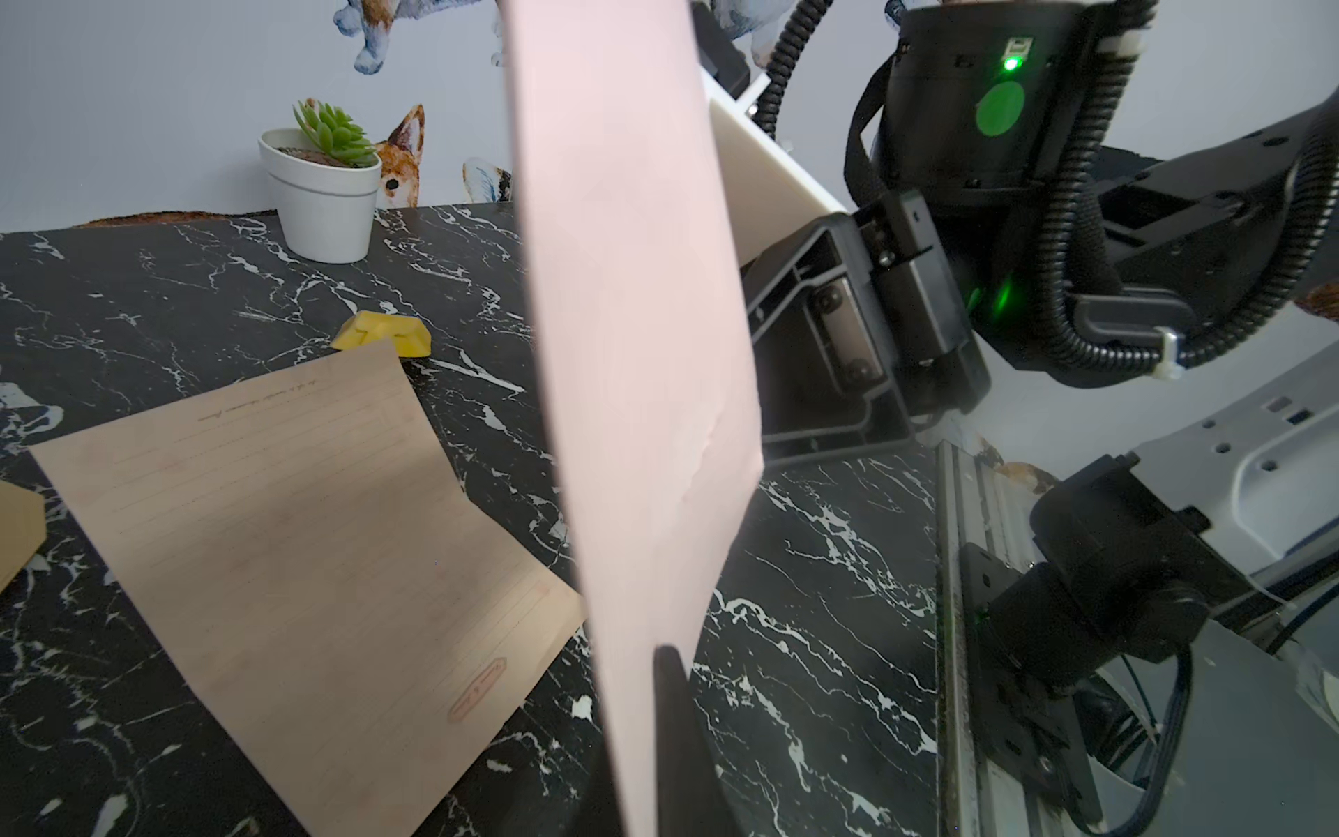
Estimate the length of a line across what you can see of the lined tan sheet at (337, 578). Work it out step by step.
Real size ~ 19.0 cm
Opposite edges: (202, 395), (472, 760)
Size in the image = sqrt((472 - 202)**2 + (760 - 395)**2) = 454 px
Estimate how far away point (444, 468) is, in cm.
28.8
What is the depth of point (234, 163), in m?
0.45
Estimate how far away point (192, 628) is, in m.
0.19
